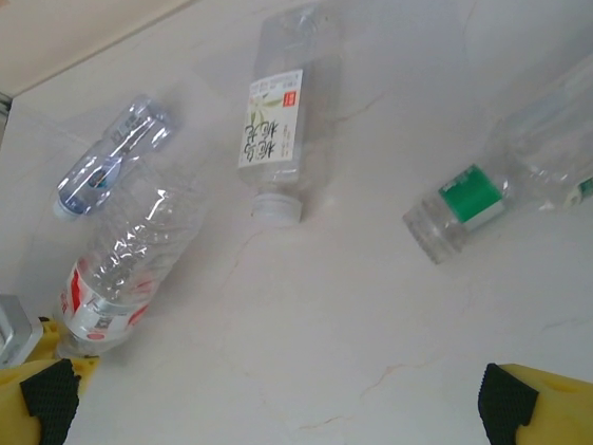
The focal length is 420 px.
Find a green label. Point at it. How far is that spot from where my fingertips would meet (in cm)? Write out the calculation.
Where the fingertips would meet: at (278, 382), depth ≈ 9.4 cm
Green label: at (472, 197), depth ≈ 24.4 cm
Forward = object depth - fingertip depth = 24.4 - 9.4 = 15.0 cm
Right of the fingertips ≈ 11.7 cm
Down from the fingertips ≈ -5.5 cm
Straight-line distance = sqrt(forward^2 + right^2 + down^2) = sqrt(15.0^2 + 11.7^2 + (-5.5)^2) = 19.8 cm
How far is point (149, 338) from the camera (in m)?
0.42
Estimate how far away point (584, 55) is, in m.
0.28
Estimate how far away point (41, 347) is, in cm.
34.6
